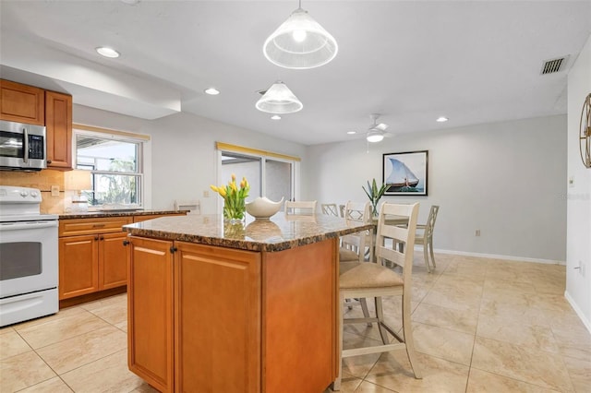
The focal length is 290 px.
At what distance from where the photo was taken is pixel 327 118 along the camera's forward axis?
15.4ft

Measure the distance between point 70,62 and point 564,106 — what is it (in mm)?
5950

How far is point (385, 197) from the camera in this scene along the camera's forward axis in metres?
5.93

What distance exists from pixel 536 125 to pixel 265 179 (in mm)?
4778

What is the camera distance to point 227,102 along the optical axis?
3.91 m

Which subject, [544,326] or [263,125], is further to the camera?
[263,125]

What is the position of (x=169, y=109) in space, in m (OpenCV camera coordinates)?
(-1.49, -1.03, 3.40)

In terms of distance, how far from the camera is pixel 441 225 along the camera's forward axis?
213 inches

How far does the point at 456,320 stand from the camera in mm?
2443

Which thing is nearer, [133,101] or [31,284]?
[31,284]

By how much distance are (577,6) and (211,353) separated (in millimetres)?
3063

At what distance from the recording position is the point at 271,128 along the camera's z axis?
545 cm

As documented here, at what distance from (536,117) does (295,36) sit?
496 cm

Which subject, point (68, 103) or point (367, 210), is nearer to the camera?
point (367, 210)

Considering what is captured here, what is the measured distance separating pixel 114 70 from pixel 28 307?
89.9 inches

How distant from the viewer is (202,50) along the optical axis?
2.50m

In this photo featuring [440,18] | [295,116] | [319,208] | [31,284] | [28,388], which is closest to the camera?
[28,388]

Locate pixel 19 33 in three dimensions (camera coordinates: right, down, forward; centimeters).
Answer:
(-216, -128, 226)

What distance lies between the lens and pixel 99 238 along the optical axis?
2.91 meters

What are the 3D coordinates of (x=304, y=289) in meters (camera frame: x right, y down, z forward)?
(0.04, 0.42, 1.30)

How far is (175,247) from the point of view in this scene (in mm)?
1313

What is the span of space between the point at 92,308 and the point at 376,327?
2.61m

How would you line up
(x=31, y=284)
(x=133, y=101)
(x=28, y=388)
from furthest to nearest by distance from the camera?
1. (x=133, y=101)
2. (x=31, y=284)
3. (x=28, y=388)
